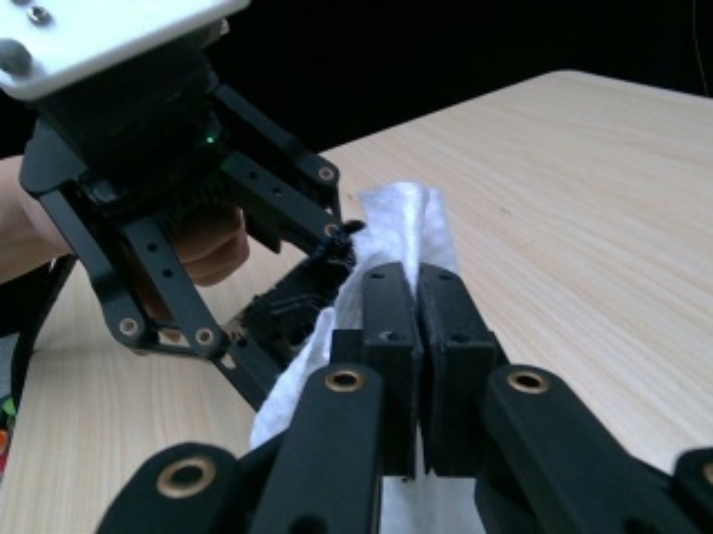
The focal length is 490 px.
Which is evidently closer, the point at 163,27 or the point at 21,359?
the point at 163,27

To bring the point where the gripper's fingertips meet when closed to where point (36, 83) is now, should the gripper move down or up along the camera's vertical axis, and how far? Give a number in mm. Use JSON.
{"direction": "up", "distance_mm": 47}

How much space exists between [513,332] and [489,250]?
0.078 metres

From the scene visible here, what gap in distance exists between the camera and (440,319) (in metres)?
0.082

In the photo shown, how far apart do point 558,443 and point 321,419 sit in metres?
0.028

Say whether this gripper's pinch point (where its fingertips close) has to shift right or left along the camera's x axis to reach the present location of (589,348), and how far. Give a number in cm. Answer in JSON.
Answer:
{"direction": "right", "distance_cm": 10.7}

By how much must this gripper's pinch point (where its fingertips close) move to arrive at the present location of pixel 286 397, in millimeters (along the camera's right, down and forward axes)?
(-27, 26, 10)

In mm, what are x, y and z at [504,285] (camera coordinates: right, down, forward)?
(89, 11, 290)

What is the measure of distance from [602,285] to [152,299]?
0.776 feet

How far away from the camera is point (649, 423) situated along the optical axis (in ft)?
0.664

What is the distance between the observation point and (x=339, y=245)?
161 millimetres

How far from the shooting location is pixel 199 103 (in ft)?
0.494

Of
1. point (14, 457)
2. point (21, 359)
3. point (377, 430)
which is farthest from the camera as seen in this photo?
point (21, 359)

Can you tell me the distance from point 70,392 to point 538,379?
0.995 feet

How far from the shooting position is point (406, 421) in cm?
7.7

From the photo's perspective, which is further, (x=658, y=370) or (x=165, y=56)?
(x=658, y=370)

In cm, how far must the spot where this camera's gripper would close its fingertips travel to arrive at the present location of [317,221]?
6.1

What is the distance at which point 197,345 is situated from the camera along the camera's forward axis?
5.68 inches

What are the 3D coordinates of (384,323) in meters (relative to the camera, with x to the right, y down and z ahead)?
(0.005, 0.009, 0.080)

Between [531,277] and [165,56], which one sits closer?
[165,56]

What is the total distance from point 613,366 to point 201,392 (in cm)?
21.4

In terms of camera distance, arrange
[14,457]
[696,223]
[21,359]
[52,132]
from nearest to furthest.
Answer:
1. [52,132]
2. [14,457]
3. [696,223]
4. [21,359]

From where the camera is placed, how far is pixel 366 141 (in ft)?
1.719

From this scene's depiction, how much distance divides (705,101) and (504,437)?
0.513 metres

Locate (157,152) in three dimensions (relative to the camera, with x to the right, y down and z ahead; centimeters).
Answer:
(-6.5, -3.7, 15.7)

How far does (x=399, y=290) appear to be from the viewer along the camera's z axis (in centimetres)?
9.3

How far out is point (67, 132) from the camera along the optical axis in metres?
0.128
